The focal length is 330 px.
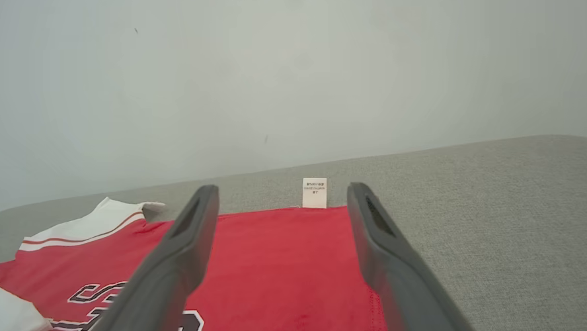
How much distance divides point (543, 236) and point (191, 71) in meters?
0.56

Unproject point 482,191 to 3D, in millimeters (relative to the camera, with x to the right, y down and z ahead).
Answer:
(196, 27, 335)

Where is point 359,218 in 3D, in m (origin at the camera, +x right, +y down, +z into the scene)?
(0.019, 0.015, 0.093)

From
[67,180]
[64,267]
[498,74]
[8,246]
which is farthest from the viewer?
[67,180]

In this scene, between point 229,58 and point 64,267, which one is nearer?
point 64,267

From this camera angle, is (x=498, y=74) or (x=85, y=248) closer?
(x=85, y=248)

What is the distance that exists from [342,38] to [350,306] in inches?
17.33

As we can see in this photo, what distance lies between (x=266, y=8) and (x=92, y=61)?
1.152 ft

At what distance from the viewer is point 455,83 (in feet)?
1.80

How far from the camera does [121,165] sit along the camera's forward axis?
69.8 cm

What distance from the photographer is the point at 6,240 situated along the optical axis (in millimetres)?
446

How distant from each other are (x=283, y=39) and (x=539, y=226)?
1.470 ft

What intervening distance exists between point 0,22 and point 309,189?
2.308 ft

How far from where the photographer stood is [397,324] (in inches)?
2.74

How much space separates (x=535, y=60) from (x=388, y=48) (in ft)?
0.79

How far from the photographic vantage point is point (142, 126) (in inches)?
25.68

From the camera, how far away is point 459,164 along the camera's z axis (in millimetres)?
399

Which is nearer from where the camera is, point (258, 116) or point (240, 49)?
point (240, 49)

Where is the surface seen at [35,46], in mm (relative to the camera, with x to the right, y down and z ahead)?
(-502, -231, 608)

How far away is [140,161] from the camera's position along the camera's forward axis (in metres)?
0.69

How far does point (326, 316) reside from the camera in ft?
0.77

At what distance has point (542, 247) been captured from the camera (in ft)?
0.84

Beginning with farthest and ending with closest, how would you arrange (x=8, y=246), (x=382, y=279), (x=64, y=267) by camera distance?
(x=8, y=246), (x=64, y=267), (x=382, y=279)
